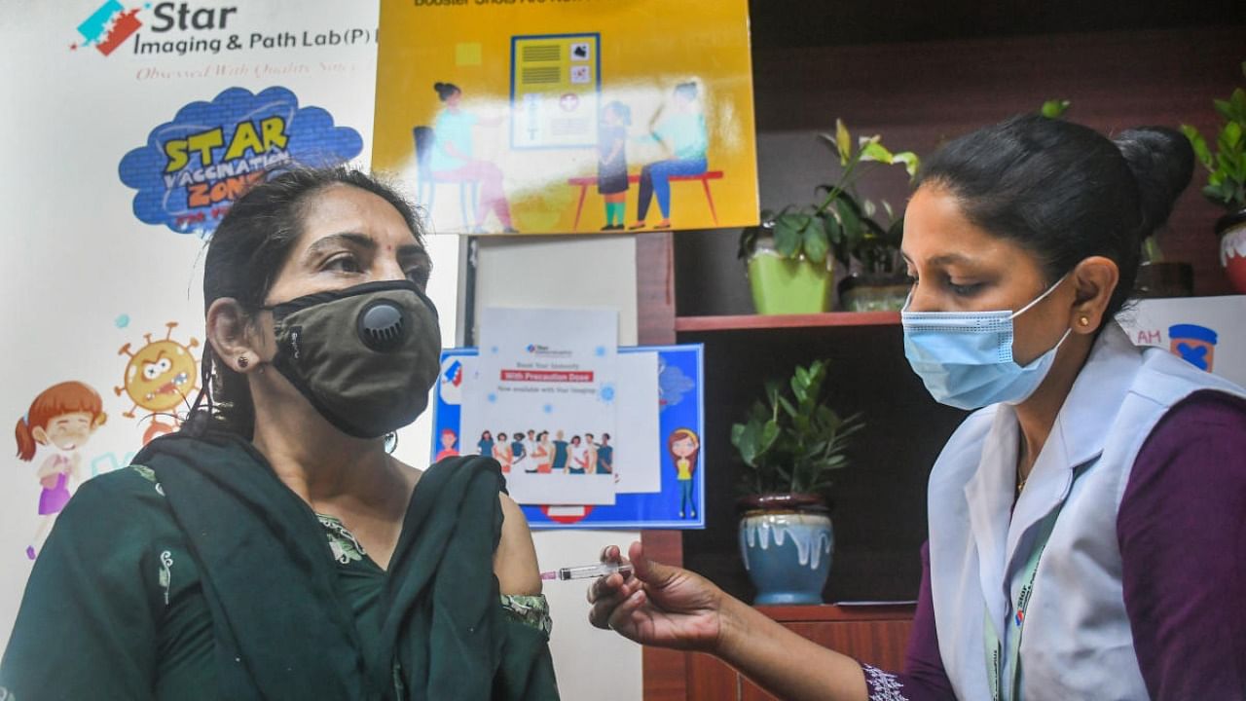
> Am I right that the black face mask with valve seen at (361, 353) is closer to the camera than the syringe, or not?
Yes.
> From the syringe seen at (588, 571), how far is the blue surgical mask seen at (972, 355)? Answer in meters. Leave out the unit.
0.38
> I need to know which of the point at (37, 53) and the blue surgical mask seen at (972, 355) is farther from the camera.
point at (37, 53)
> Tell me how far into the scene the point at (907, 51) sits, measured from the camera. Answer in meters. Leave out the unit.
1.84
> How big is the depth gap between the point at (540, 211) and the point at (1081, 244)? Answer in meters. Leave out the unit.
0.29
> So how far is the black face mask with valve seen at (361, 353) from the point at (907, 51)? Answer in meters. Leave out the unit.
0.82
